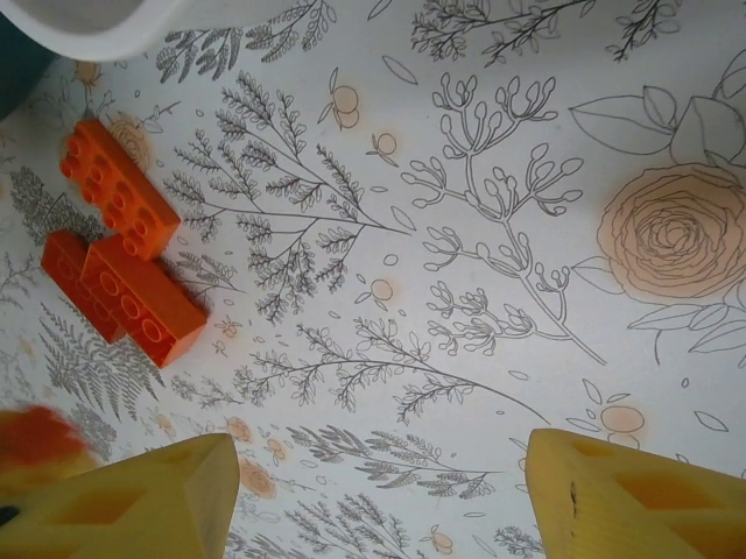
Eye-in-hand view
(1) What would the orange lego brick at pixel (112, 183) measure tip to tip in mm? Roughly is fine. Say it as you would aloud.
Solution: sixty-three millimetres
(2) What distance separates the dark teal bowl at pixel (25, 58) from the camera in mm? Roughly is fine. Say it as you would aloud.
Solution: one hundred eighty-seven millimetres
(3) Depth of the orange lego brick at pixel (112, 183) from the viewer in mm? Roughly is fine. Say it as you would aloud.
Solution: two hundred eleven millimetres
